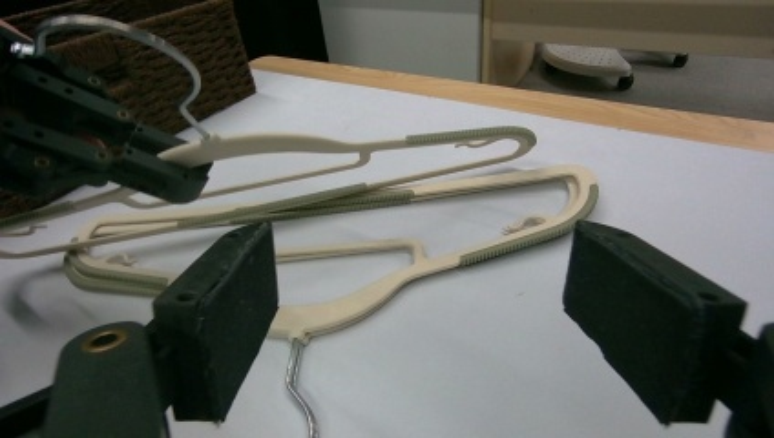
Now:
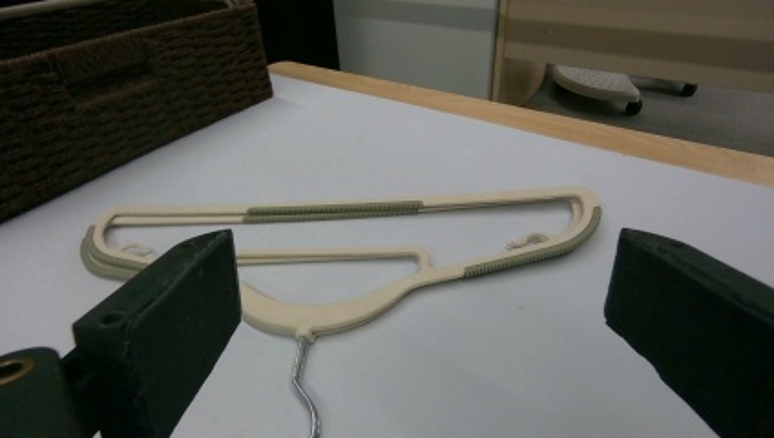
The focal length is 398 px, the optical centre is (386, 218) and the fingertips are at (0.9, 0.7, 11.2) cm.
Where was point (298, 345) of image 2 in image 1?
[291, 348]
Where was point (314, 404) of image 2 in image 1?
[310, 406]
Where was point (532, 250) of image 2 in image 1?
[529, 234]
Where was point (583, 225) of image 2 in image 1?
[580, 204]
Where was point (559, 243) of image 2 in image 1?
[556, 225]
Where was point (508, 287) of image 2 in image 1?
[506, 273]
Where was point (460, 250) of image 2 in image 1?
[455, 239]
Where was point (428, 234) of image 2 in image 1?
[420, 224]
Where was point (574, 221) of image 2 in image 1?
[570, 201]
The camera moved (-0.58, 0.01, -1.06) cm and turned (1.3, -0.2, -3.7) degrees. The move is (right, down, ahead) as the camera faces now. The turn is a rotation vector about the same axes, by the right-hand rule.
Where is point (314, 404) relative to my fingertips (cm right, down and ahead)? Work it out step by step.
Same point in image 1: (310, 406)
Lens distortion: small
Without the rotation = (310, 406) rotated by (-1.3, 0.2, 3.7) degrees = (298, 412)
Parallax in x = 298 - 314 = -16 px
Pixels from centre = 298 - 386 = -88 px
Depth = (focal length * move right - pixels from centre * move ahead) / parallax = (398 * (-0.58) - (-88) * (-1.06)) / (-16) = (-230.84 - 93.28) / (-16) = -324.12 / (-16) = 20.3 cm
Right of the camera = (x - centre x) * depth / focal length = (314 - 386) * 20.3 / 398 = -3.7 cm
Down from the camera = (y - centre y) * depth / focal length = (404 - 218) * 20.3 / 398 = 9.5 cm
Offset = (right, down, depth) - fingertips = (-3.7, 9.5, 20.3) - (0.9, 0.7, 11.2) = (-4.6, 8.8, 9.1) cm
Would the fingertips close on that exact spot? no
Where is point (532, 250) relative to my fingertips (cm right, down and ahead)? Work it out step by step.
Same point in image 1: (529, 234)
Lens distortion: small
Without the rotation = (529, 234) rotated by (-1.3, 0.2, 3.7) degrees = (529, 252)
Parallax in x = 529 - 532 = -3 px, too small to triangulate
Depth by eye ~ 27.3 cm
Right of the camera = (x - centre x) * depth / focal length = (532 - 386) * 27.3 / 398 = 10.0 cm
Down from the camera = (y - centre y) * depth / focal length = (250 - 218) * 27.3 / 398 = 2.2 cm
Offset = (right, down, depth) - fingertips = (10.0, 2.2, 27.3) - (0.9, 0.7, 11.2) = (9.1, 1.5, 16.1) cm
Would the fingertips close on that exact spot? no
